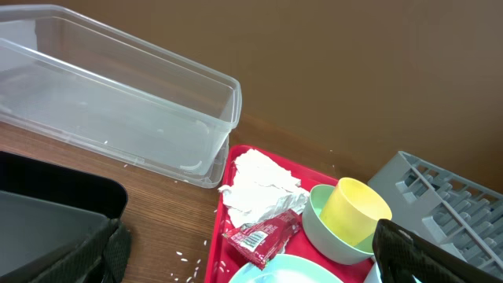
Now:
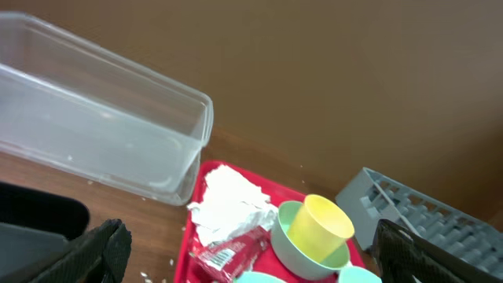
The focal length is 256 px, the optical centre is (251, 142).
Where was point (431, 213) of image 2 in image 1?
[475, 200]
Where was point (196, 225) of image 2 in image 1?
[228, 207]
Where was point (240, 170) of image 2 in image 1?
[270, 155]
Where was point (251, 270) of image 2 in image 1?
[283, 252]
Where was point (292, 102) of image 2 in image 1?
[322, 84]
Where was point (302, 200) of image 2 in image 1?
[334, 184]
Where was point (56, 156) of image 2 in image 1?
[93, 141]
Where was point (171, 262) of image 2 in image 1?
[205, 242]
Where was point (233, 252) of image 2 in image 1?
[265, 234]
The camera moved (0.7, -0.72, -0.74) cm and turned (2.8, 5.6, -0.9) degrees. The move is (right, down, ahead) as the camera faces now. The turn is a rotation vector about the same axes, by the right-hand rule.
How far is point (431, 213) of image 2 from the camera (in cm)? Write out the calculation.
Same point in image 1: (475, 200)
Lens distortion: small
Corrected for the turn = (475, 200) rotated by (-2.8, -5.6, 0.9) degrees = (436, 212)
Parallax in x = 436 - 431 = 5 px, too small to triangulate
Depth by eye ≈ 63.5 cm
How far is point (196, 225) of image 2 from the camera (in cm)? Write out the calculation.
Same point in image 1: (228, 207)
Lens distortion: small
Corrected for the turn = (228, 207) rotated by (-2.8, -5.6, 0.9) degrees = (201, 221)
Parallax in x = 201 - 196 = 5 px, too small to triangulate
Depth by eye ≈ 32.7 cm
